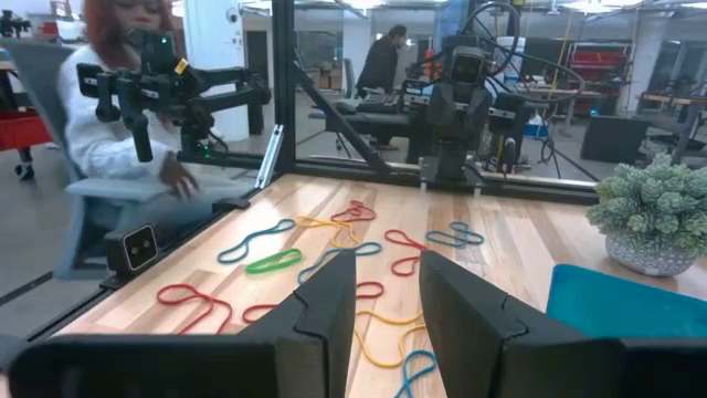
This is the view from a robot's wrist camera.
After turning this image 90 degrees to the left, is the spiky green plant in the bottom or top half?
top
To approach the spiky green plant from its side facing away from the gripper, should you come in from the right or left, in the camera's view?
right
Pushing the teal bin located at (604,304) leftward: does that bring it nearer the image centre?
yes
